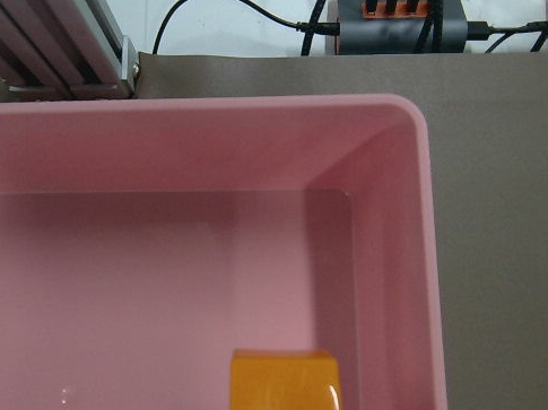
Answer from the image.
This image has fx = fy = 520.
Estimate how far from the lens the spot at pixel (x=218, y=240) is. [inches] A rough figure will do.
11 inches.
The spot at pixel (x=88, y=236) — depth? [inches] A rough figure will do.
11 inches from the camera.
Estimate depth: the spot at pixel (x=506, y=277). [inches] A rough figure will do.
Looks like 11 inches.
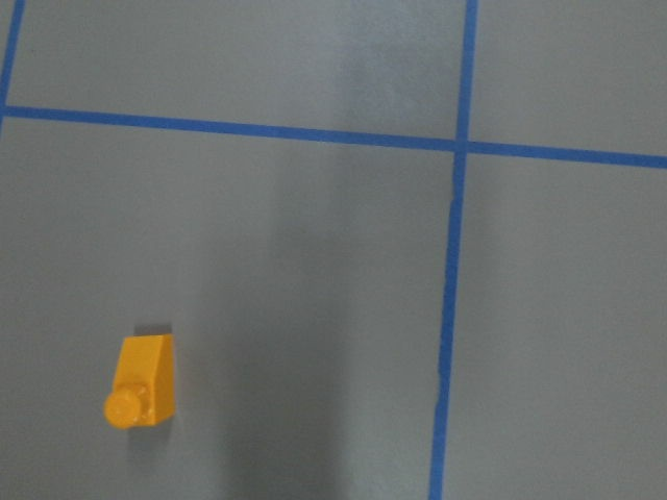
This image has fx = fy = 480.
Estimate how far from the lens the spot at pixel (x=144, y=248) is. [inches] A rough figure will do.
16 inches.
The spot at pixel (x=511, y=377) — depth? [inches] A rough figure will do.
14 inches from the camera.
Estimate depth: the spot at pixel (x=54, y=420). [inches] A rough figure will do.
Looks like 15 inches.
